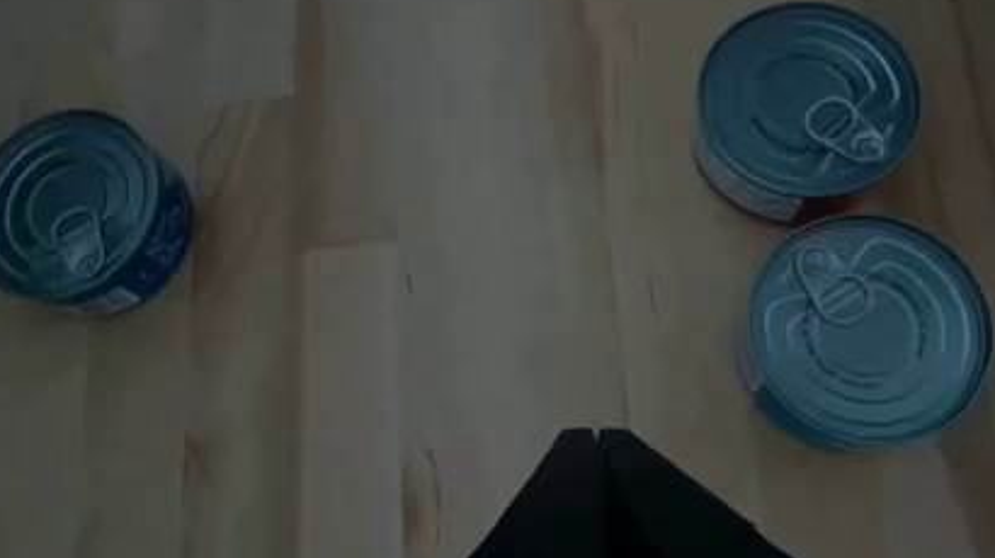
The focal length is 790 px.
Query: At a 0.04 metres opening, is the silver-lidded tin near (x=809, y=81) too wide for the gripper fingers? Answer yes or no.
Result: yes
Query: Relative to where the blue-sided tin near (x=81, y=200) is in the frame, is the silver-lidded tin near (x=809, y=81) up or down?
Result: up
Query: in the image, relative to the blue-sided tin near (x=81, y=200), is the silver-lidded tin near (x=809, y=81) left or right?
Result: right
